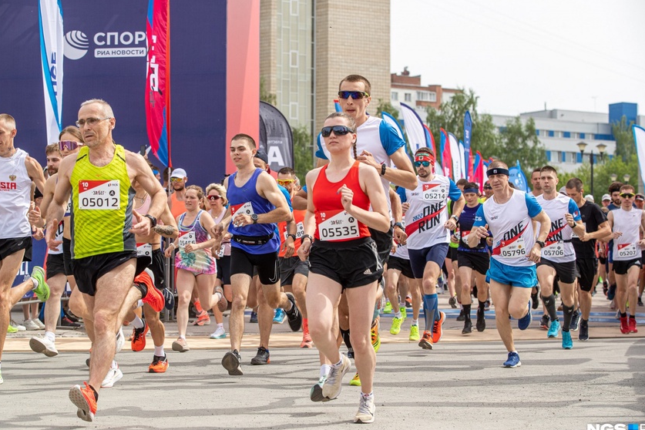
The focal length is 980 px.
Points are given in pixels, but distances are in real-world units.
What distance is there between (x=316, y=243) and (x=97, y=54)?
1315 centimetres

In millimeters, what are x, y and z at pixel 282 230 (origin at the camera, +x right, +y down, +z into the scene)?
(-583, 230, 14235)

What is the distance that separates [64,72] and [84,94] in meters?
0.58

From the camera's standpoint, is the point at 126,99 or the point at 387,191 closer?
the point at 387,191

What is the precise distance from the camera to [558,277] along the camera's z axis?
1296cm

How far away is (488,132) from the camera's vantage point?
253 ft

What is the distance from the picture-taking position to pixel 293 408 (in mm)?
7082

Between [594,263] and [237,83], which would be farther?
[237,83]

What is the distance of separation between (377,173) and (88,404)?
2.44 m

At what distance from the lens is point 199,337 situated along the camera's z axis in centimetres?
1352

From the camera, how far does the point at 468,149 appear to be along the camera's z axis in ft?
109

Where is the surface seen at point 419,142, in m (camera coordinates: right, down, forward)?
(2.88, -2.14, 29.03)

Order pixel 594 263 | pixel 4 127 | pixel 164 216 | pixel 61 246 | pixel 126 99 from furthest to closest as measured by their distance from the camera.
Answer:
pixel 126 99 > pixel 594 263 > pixel 61 246 > pixel 4 127 > pixel 164 216

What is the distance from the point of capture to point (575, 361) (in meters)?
10.4

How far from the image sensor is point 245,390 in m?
8.00

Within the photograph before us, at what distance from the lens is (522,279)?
33.3ft

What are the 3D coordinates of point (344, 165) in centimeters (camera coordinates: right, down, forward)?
(15, -35, 684)

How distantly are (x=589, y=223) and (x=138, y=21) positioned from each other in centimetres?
949

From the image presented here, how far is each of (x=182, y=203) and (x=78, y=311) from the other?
775 cm

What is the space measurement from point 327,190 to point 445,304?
15.1m

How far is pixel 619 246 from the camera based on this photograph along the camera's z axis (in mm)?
15205

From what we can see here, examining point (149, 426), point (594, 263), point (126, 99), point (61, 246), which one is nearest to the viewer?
point (149, 426)

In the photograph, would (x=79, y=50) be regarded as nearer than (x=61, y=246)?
No
